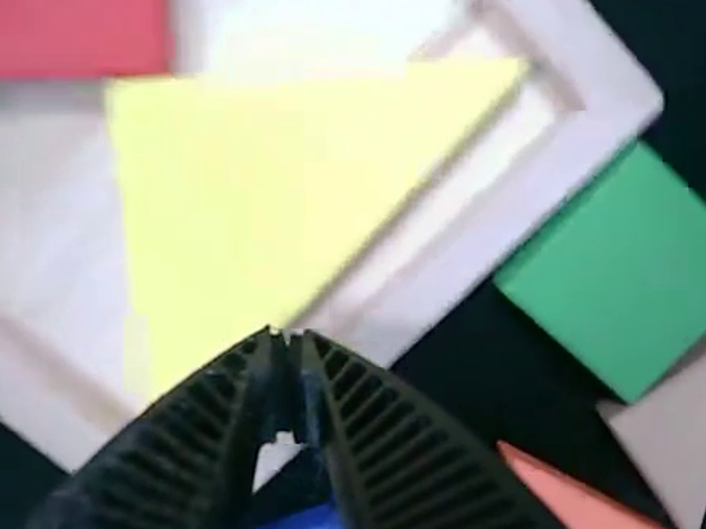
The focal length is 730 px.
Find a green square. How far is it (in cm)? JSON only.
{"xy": [634, 271], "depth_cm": 13.8}
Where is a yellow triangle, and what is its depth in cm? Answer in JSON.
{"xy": [255, 188], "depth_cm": 13.8}
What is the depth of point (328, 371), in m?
0.122
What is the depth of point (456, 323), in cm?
14.6
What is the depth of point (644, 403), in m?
0.146
